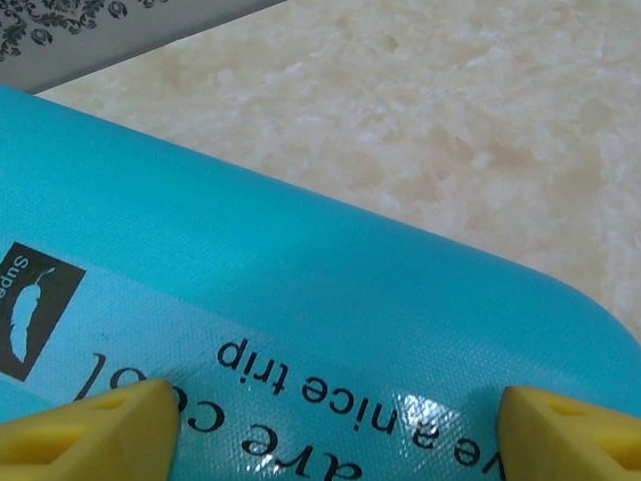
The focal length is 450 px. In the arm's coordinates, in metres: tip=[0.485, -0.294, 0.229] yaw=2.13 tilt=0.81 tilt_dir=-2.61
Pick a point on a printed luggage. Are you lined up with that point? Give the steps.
Printed luggage: pixel (318, 275)
Spot straight below the gripper: (336, 408)
Gap right in the picture ≈ -0.004 m
Gap up in the picture ≈ 0.030 m
Picture right, in the arm's axes = (cos(yaw), sin(yaw)) = (cos(2.13), sin(2.13)) = (-0.531, 0.848)
Picture up, in the arm's axes = (-sin(yaw), cos(yaw)) = (-0.848, -0.531)
Move = gap right · picture right + gap up · picture up = -0.004 · (-0.531, 0.848) + 0.030 · (-0.848, -0.531) = (-0.023, -0.019) m
New position = tip + move = (0.485, -0.294) + (-0.023, -0.019) = (0.462, -0.313) m
Length of the move = √((-0.023)² + (-0.019)²) = 0.030 m
Lined up (within 0.02 m)? 0.030 ≥ 0.02, so no
